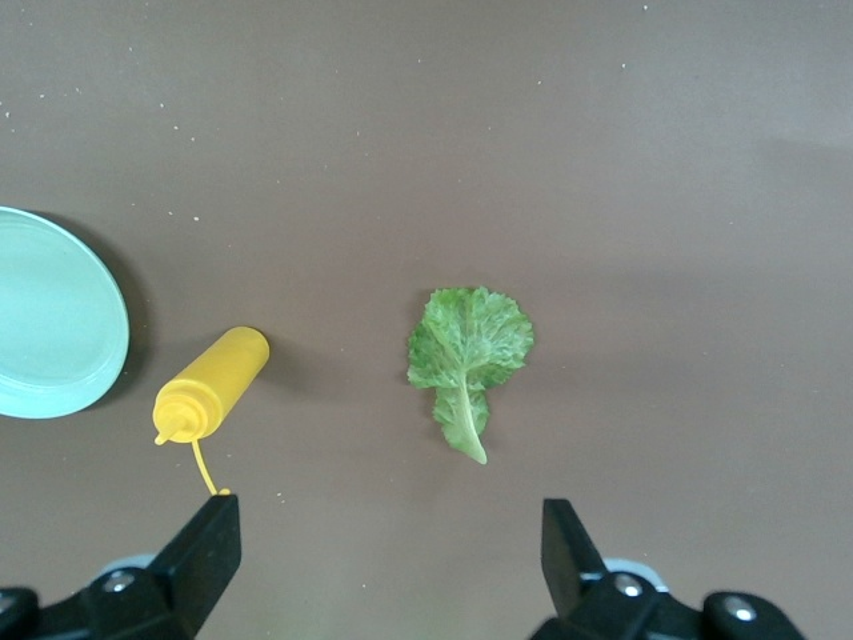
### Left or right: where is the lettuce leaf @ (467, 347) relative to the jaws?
right

